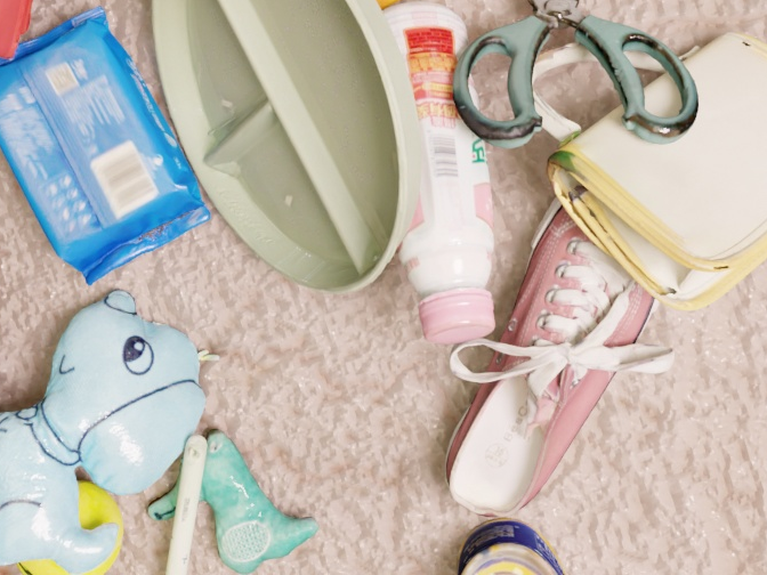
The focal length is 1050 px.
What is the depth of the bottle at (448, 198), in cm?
60.5
